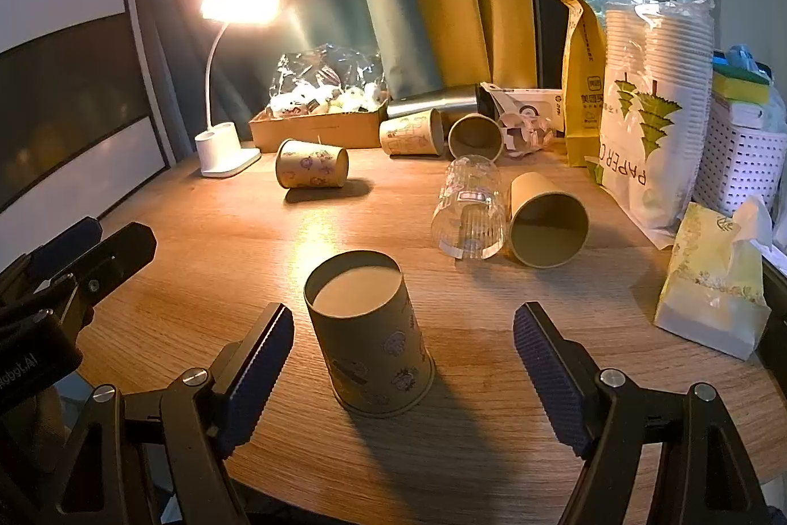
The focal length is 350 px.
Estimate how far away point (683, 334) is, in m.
0.183
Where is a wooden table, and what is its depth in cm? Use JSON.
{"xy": [238, 237], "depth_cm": 38.8}
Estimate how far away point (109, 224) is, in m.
0.463
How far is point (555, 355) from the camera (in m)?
0.083
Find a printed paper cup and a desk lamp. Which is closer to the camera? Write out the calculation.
Printed paper cup: pixel (372, 334), depth ≈ 16.2 cm
Desk lamp: pixel (227, 146), depth ≈ 57.8 cm
Compare the depths: 16.2 < 57.8
Answer: printed paper cup
